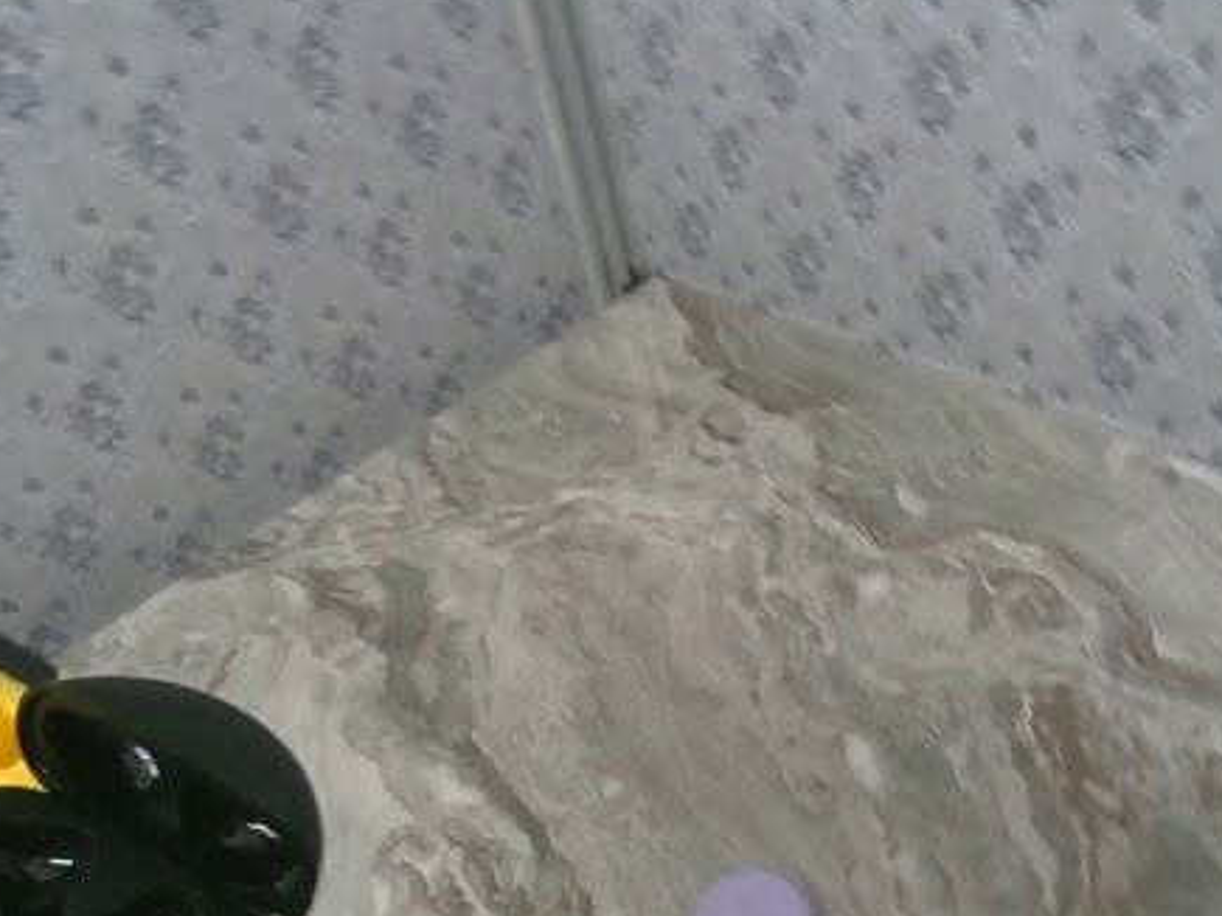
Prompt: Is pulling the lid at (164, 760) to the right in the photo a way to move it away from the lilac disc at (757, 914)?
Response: no

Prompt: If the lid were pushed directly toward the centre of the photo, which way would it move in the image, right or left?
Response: right

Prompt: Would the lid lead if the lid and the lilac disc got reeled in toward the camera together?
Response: yes

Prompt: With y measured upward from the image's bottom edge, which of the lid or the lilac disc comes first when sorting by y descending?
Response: the lid

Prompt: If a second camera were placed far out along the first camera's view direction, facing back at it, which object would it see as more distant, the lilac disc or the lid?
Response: the lid

